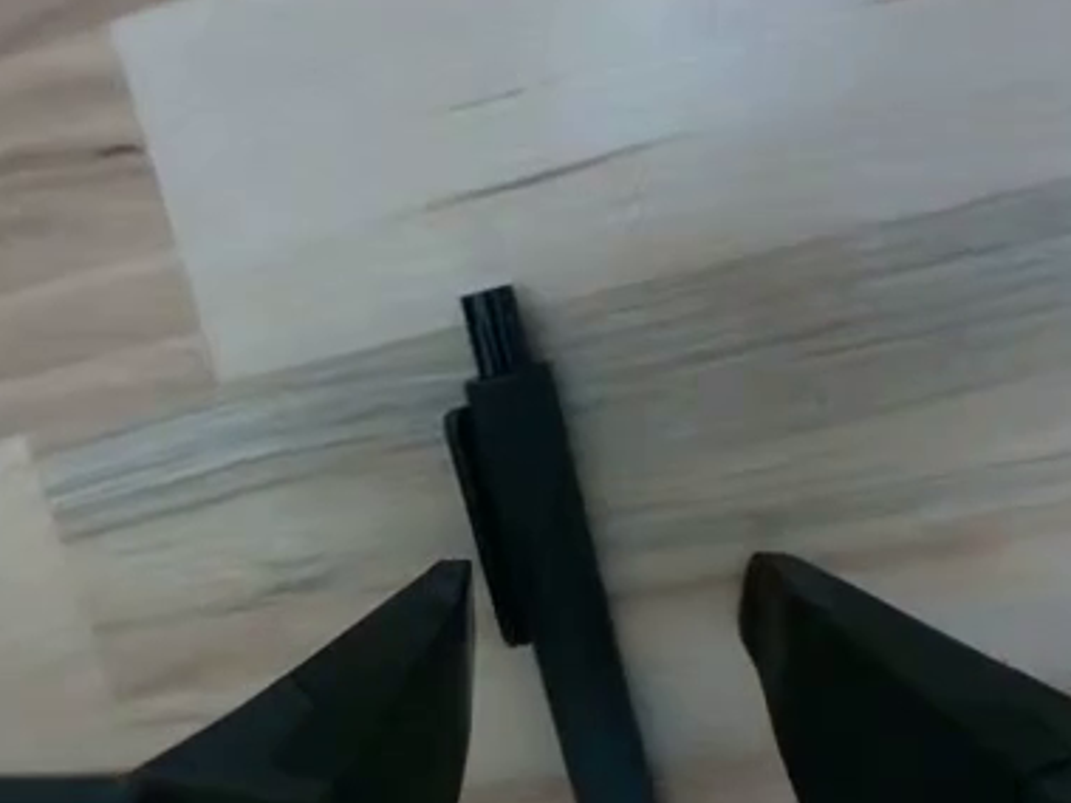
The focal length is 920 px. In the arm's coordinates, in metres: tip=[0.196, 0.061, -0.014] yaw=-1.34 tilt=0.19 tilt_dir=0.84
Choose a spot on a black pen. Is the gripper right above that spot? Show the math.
Black pen: at (507, 431)
Where the gripper would land: (610, 596)
Error right in the picture ≈ -0.012 m
Error up in the picture ≈ 0.020 m
Picture right, in the arm's axes = (cos(yaw), sin(yaw)) = (cos(-1.34), sin(-1.34)) = (0.229, -0.973)
Picture up, in the arm's axes = (-sin(yaw), cos(yaw)) = (0.973, 0.229)
Move = error right × picture right + error up × picture up = -0.012 × (0.229, -0.973) + 0.020 × (0.973, 0.229) = (0.017, 0.016) m
Goal = tip + move = (0.196, 0.061) + (0.017, 0.016) = (0.213, 0.077) m
Length of the move = √(0.017² + 0.016²) = 0.023 m
Lined up (within 0.02 m)? 0.023 ≥ 0.02, so no
